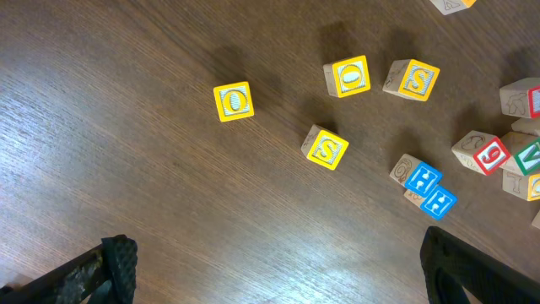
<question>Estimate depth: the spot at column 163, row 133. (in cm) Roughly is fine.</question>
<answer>27cm</answer>
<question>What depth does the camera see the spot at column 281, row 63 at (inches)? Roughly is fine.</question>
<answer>10in</answer>
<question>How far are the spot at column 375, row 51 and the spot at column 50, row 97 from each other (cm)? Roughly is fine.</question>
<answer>31cm</answer>
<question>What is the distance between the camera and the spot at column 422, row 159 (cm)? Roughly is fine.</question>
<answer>30cm</answer>
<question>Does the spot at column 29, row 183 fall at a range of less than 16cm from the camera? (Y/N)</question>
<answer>N</answer>
